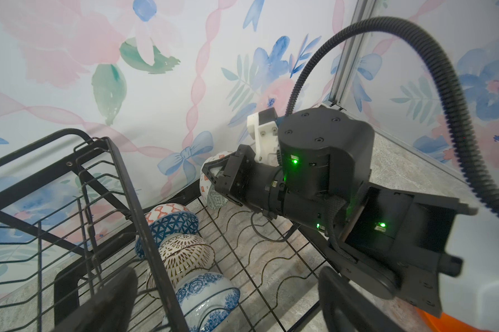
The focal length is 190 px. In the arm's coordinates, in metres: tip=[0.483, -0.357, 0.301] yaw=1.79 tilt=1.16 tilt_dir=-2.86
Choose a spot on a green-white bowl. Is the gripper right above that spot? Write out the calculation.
Green-white bowl: pixel (210, 197)
Going straight down, the gripper lands at: (251, 316)
Error right in the image ≈ -0.056 m
Error up in the image ≈ 0.161 m
Image right, in the arm's axes = (cos(yaw), sin(yaw)) = (cos(1.79), sin(1.79)) = (-0.217, 0.976)
Image up, in the arm's axes = (-sin(yaw), cos(yaw)) = (-0.976, -0.217)
Move = error right · image right + error up · image up = -0.056 · (-0.217, 0.976) + 0.161 · (-0.976, -0.217) = (-0.145, -0.090) m
Goal = tip + move = (0.483, -0.357) + (-0.145, -0.090) = (0.338, -0.447) m
Length of the move = √((-0.145)² + (-0.090)²) = 0.171 m
Lined up (within 0.02 m)? 0.171 ≥ 0.02, so no
